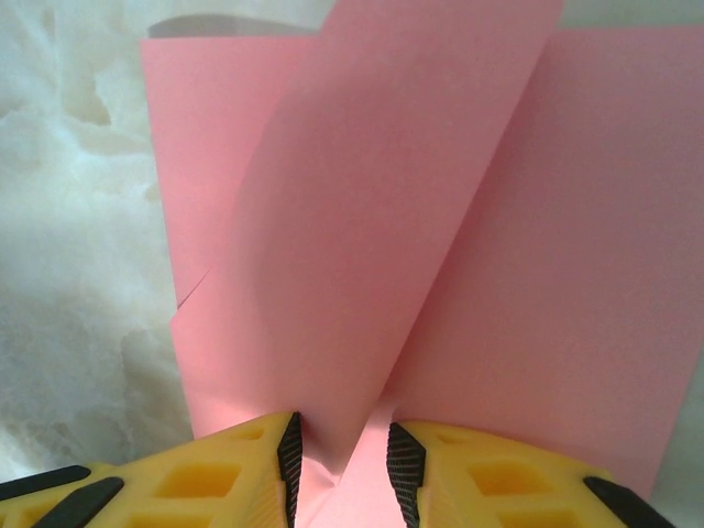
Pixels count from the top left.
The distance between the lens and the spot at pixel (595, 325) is 2.6 in.
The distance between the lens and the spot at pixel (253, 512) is 2.4 in.
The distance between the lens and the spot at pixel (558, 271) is 2.6 in.
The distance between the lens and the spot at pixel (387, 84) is 2.6 in.
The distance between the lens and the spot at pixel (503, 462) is 2.8 in.
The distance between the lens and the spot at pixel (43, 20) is 3.5 in.
